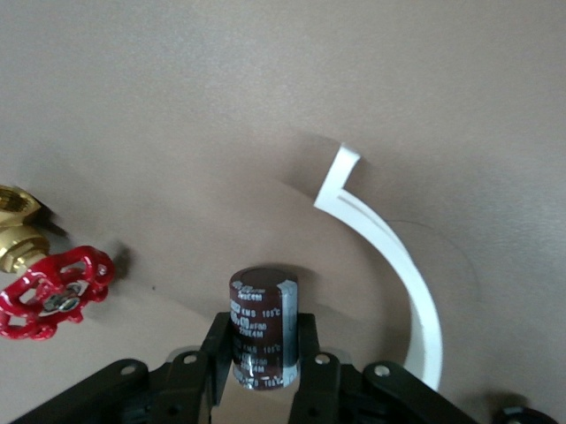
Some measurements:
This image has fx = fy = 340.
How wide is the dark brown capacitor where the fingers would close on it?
28mm
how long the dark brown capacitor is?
51mm
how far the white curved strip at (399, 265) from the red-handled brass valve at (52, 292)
145mm
